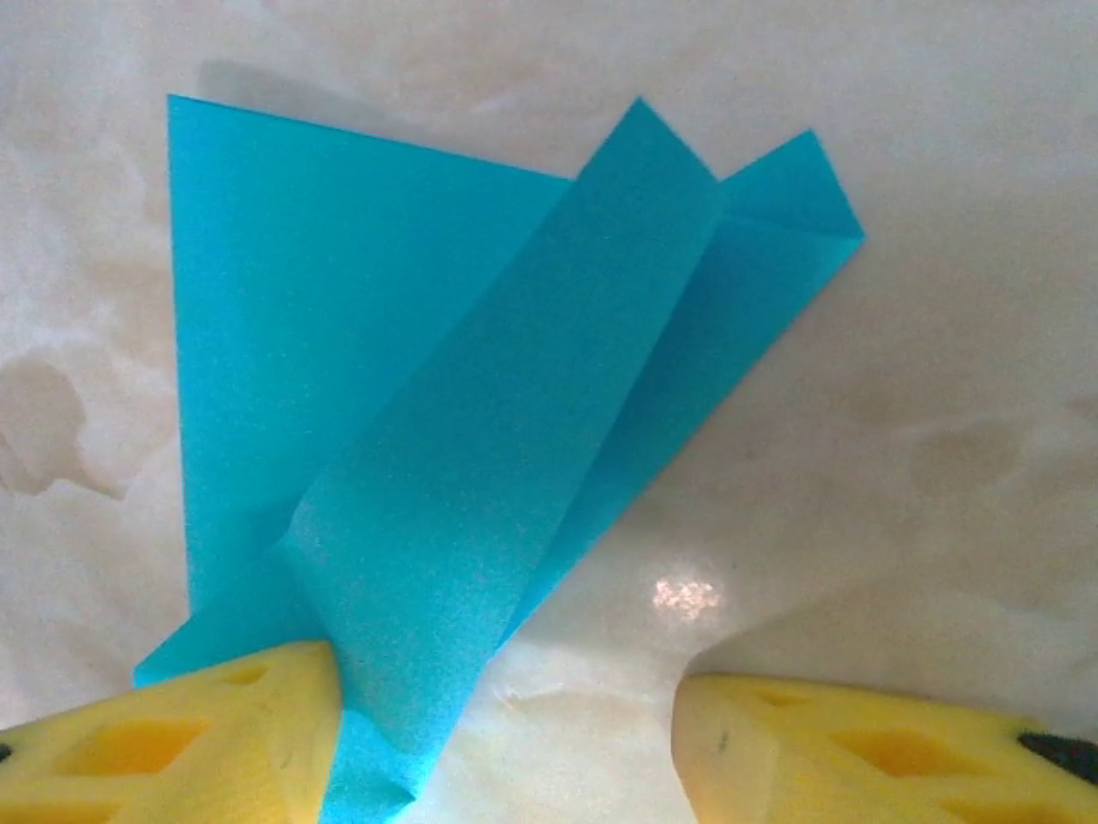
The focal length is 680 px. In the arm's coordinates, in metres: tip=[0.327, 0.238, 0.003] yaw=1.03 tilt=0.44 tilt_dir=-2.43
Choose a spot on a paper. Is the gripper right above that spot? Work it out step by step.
Paper: at (448, 356)
Where the gripper would land: (556, 670)
Error right in the picture ≈ -0.010 m
Error up in the picture ≈ 0.045 m
Picture right, in the arm's axes = (cos(yaw), sin(yaw)) = (cos(1.03), sin(1.03)) = (0.515, 0.857)
Picture up, in the arm's axes = (-sin(yaw), cos(yaw)) = (-0.857, 0.515)
Move = error right × picture right + error up × picture up = -0.010 × (0.515, 0.857) + 0.045 × (-0.857, 0.515) = (-0.044, 0.015) m
Goal = tip + move = (0.327, 0.238) + (-0.044, 0.015) = (0.283, 0.253) m
Length of the move = √((-0.044)² + 0.015²) = 0.046 m
Lined up (within 0.02 m)? 0.046 ≥ 0.02, so no
